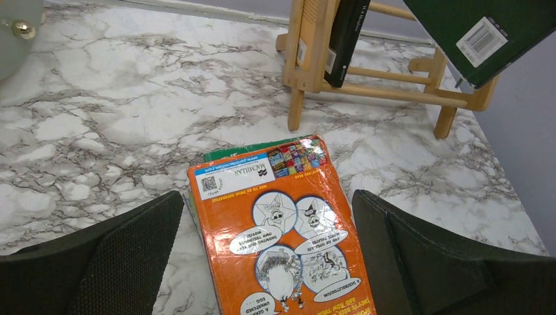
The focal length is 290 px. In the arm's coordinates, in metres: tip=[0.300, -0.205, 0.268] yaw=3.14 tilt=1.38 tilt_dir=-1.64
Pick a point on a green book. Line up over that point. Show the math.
Green book: at (483, 31)
Spot straight below the gripper: (232, 238)
Error right in the image ~ 0.202 m
Error up in the image ~ 0.176 m
Image right, in the arm's axes = (cos(yaw), sin(yaw)) = (cos(3.14), sin(3.14)) = (-1.000, 0.002)
Image up, in the arm's axes = (-sin(yaw), cos(yaw)) = (-0.002, -1.000)
Move = error right * image right + error up * image up = 0.202 * (-1.000, 0.002) + 0.176 * (-0.002, -1.000) = (-0.202, -0.176) m
New position = tip + move = (0.300, -0.205) + (-0.202, -0.176) = (0.098, -0.381) m
Length of the move = sqrt((-0.202)**2 + (-0.176)**2) = 0.268 m
Lined up already (within 0.02 m)? 0.268 >= 0.02, so no
